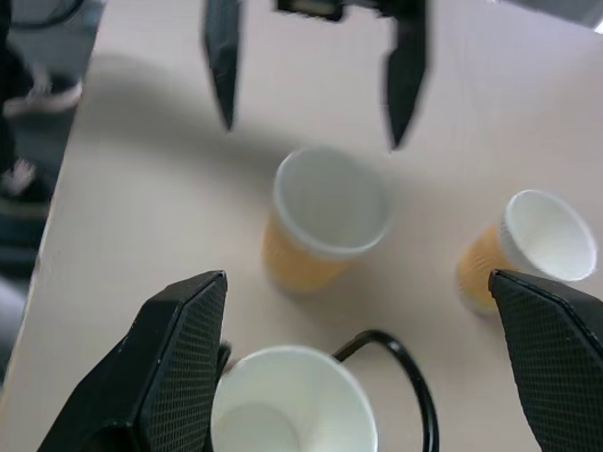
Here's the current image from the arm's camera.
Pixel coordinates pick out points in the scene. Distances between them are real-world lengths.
The spot at pixel 479,141 lies at a distance from the spot at pixel 575,449 of about 449 mm.
Between the spot at pixel 311,441 and the spot at pixel 448,309, the distance is 166 mm.
From the look of it, the spot at pixel 575,449 is 71 mm from the camera.
The camera sees the spot at pixel 448,309 at a depth of 357 mm.
The distance from the camera to the spot at pixel 307,194 is 291 mm.
From the lens, the spot at pixel 479,141 is about 475 mm away.
